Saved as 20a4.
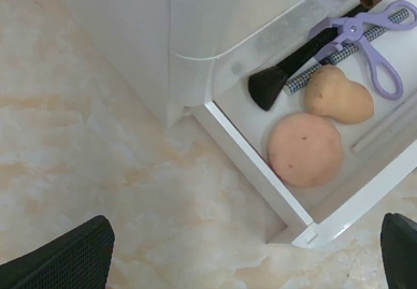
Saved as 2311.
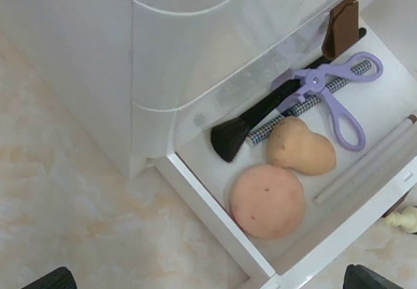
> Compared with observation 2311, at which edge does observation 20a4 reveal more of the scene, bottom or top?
Bottom
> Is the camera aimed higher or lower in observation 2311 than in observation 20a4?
Higher
